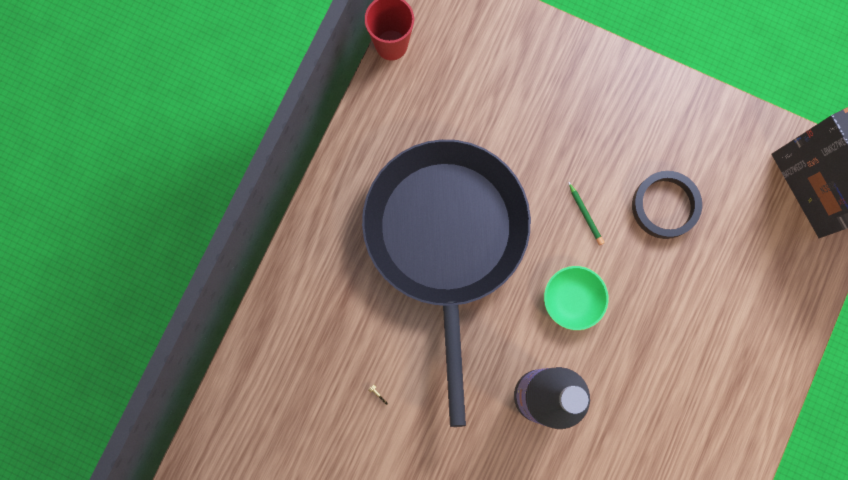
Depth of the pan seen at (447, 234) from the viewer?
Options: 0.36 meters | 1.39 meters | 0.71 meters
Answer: 1.39 meters
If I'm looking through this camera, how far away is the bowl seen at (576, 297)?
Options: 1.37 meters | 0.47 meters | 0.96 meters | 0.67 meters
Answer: 1.37 meters
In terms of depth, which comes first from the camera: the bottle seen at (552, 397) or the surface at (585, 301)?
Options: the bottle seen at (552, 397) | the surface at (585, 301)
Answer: the bottle seen at (552, 397)
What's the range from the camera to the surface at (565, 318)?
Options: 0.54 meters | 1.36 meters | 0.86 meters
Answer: 1.36 meters
